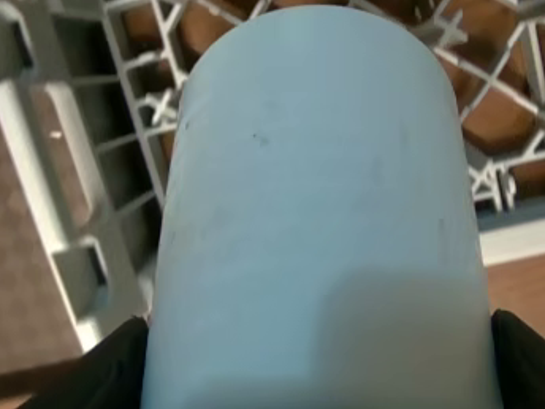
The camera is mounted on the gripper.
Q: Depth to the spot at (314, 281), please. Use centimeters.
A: 7.2
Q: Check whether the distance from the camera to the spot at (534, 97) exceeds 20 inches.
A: No.
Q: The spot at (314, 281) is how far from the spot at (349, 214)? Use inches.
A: 0.4
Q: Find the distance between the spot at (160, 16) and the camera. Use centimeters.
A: 25.4
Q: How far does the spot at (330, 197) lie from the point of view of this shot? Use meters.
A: 0.077
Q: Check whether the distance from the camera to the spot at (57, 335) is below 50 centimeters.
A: Yes.
